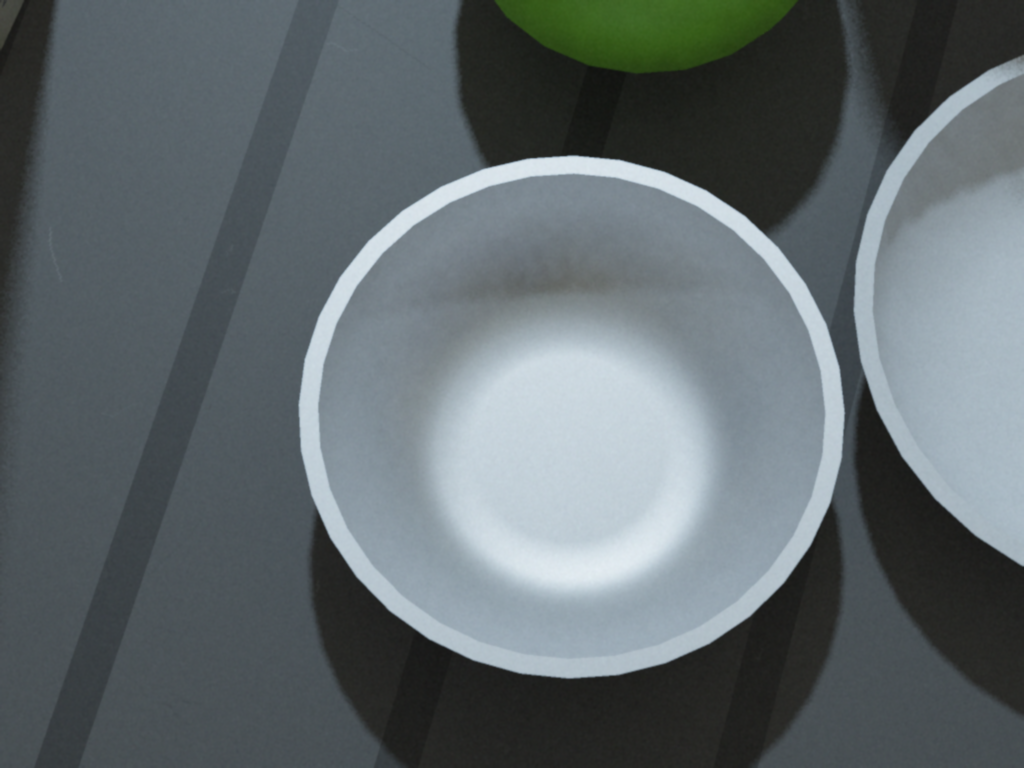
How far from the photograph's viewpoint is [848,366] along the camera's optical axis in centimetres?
45.0

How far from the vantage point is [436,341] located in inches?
17.45

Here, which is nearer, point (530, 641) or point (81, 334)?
point (530, 641)

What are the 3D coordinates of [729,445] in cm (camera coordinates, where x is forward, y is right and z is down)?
(43.9, 3.6, 1.0)

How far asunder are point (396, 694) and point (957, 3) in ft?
0.53

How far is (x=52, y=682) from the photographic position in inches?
17.05

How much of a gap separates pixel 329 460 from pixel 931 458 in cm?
9.8

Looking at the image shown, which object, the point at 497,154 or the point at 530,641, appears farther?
the point at 497,154

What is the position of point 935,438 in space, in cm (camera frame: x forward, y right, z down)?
(43.2, 7.0, 0.9)

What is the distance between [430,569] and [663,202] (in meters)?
0.07

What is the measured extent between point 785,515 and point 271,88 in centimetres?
12.2

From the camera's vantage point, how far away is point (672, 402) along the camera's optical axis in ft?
1.46

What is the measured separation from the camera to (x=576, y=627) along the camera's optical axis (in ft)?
1.39

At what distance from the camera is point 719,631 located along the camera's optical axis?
40.9 centimetres

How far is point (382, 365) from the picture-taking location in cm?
43.7

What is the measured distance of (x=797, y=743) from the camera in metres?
0.43

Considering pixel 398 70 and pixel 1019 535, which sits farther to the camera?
pixel 398 70

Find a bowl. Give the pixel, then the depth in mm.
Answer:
[571, 417], 443 mm
